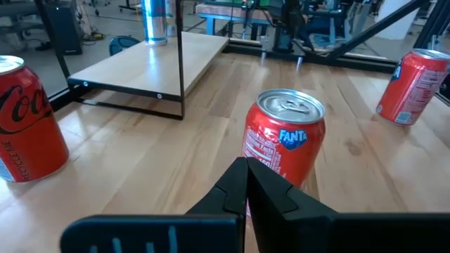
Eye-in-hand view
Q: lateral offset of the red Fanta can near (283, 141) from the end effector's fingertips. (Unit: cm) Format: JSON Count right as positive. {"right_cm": 3}
